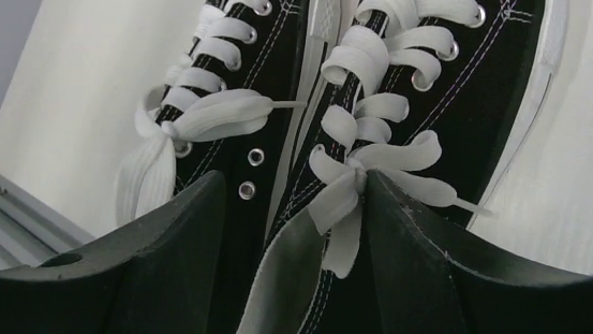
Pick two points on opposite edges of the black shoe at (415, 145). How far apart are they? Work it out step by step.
Actual size: about 7.7 cm
Edge pixels: (321, 100), (495, 183)
Apparent size = sqrt((495 - 321)^2 + (183 - 100)^2) = 193 px
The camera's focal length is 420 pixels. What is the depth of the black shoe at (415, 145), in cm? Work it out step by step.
Depth = focal length * actual size / apparent size = 420 * 7.7 / 193 = 16.8 cm
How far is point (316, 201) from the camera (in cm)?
13.2
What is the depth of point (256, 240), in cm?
20.2
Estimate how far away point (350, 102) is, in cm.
14.7
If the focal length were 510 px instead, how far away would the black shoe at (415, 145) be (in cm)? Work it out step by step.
Depth = focal length * actual size / apparent size = 510 * 7.7 / 193 = 20.3 cm
